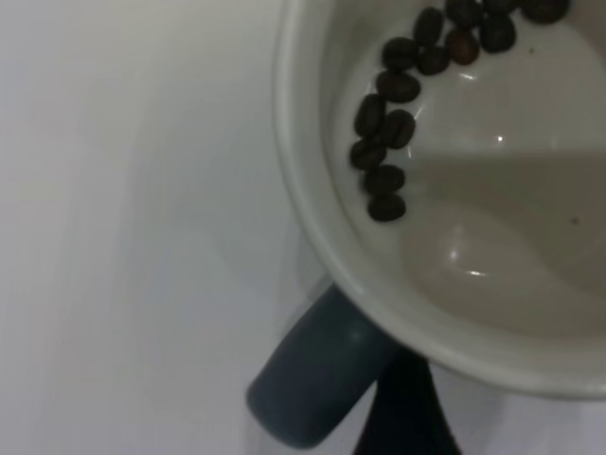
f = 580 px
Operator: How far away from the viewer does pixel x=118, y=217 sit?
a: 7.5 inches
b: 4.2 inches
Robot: a
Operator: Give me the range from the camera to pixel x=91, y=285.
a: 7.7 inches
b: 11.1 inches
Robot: a
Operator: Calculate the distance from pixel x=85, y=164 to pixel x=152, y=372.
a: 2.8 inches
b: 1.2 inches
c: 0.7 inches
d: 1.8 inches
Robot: a
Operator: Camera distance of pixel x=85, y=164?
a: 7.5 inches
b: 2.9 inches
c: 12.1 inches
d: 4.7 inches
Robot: a
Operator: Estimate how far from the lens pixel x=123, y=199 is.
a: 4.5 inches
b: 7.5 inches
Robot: b
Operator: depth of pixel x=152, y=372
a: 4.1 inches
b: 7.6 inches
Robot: b
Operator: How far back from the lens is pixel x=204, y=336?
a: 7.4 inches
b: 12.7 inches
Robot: a
